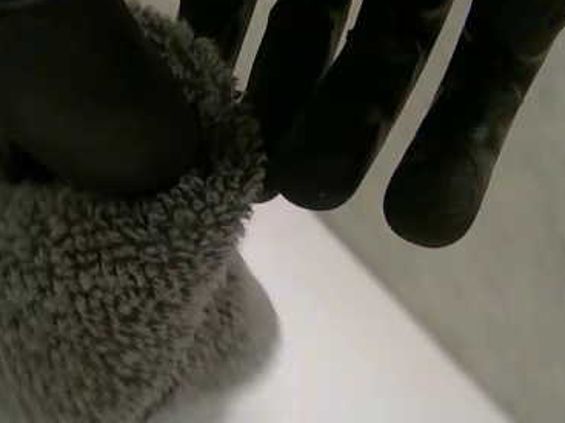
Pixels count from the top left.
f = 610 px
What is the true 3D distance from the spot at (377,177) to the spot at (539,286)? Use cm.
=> 19.5 centimeters
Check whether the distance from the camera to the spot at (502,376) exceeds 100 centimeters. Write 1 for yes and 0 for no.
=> 0
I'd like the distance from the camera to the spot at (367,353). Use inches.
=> 22.0 inches
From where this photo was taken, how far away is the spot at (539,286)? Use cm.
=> 61.2 centimeters
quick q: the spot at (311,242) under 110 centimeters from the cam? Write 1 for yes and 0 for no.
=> 1
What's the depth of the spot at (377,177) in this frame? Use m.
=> 0.667 meters
